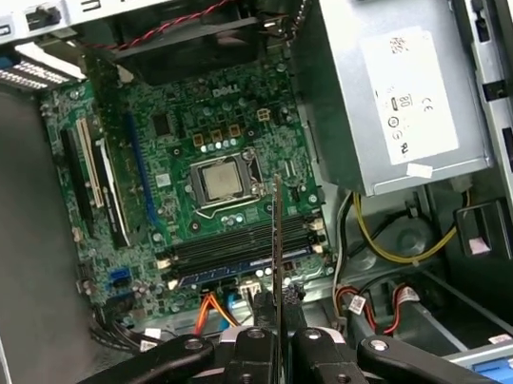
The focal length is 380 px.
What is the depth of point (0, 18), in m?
0.211
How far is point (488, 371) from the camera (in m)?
0.223
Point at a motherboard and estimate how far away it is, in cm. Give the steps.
Position in the image: (168, 165)
Edge pixels: (65, 199), (306, 149)
Size in pixels = √((306 - 65)² + (199 - 149)²) = 246 px
Real size ≈ 24.1 cm
Depth = focal length × real size / size in pixels = 380 × 24.1 / 246 = 37.2 cm
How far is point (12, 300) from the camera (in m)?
0.271
